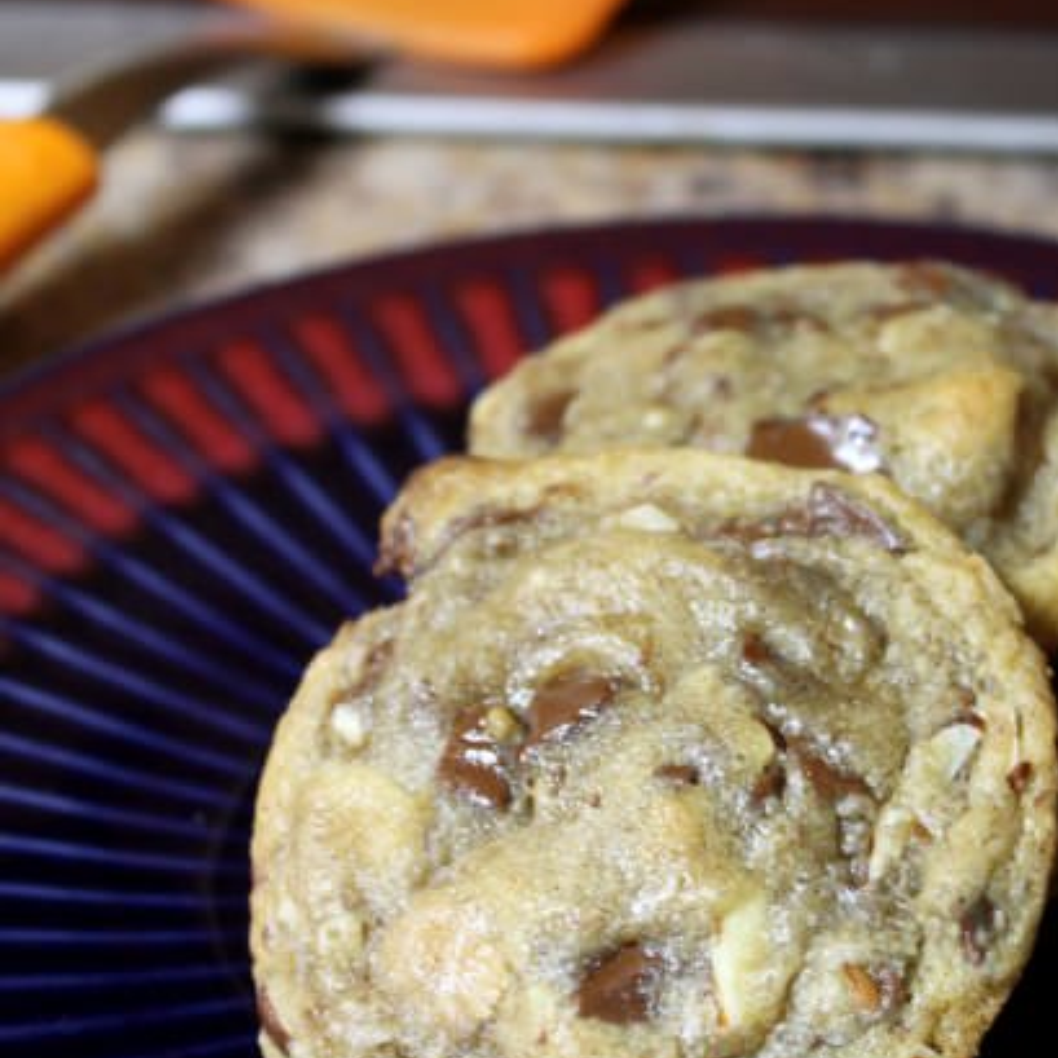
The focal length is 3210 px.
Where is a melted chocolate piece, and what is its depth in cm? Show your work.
Location: (823, 521)
Opposite edges: (723, 526), (901, 534)
Size in pixels = sqrt((901 - 723)^2 + (534 - 526)^2) = 178 px
Physical size: about 1.7 cm
Depth = focal length * physical size / size in pixels = 3210 * 1.7 / 178 = 30.7 cm
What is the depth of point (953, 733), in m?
0.287
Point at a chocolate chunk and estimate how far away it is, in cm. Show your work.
Location: (818, 443)
Opposite edges: (751, 438), (878, 446)
Size in pixels = sqrt((878 - 751)^2 + (446 - 438)^2) = 127 px
Physical size: about 1.2 cm
Depth = focal length * physical size / size in pixels = 3210 * 1.2 / 127 = 30.3 cm
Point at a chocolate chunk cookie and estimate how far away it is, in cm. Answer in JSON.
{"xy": [647, 839], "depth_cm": 28.0}
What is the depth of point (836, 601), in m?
0.296
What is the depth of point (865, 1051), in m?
0.278
